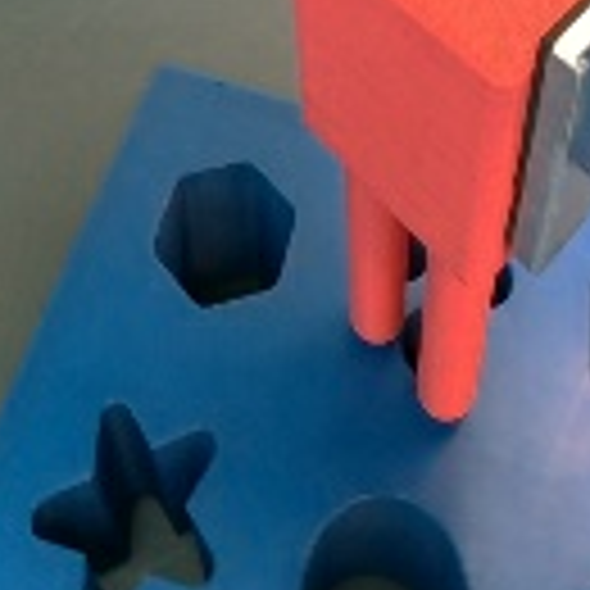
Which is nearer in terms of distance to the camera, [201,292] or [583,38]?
[583,38]

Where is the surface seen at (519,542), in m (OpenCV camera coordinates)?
(0.058, 0.048, 0.180)

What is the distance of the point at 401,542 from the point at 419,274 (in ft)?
0.211

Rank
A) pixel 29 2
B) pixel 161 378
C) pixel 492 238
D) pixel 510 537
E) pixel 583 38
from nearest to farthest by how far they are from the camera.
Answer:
pixel 583 38 → pixel 492 238 → pixel 510 537 → pixel 161 378 → pixel 29 2

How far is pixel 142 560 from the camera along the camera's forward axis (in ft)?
0.756

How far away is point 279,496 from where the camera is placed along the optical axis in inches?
7.34

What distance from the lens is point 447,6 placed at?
0.371 ft

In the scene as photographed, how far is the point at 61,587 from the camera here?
17.8 centimetres

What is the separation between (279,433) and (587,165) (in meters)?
0.108

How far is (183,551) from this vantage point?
0.231 metres

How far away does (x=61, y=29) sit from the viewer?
0.332 meters

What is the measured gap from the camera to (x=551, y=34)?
0.106 meters

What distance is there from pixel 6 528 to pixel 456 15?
0.142m

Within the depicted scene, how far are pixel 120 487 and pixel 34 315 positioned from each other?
7.5 cm

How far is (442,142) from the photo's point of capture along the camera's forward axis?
121mm

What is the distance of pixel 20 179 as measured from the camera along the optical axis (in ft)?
0.968

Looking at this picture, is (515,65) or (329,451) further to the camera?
(329,451)

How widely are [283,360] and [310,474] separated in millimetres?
27

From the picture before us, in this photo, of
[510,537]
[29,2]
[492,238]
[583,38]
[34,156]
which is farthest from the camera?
[29,2]

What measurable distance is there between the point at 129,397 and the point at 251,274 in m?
0.079

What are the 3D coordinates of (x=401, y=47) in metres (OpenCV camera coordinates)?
(0.018, -0.031, 0.118)

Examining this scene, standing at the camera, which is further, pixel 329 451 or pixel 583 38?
pixel 329 451

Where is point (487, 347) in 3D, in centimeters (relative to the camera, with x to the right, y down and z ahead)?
(5.7, 1.2, 20.4)
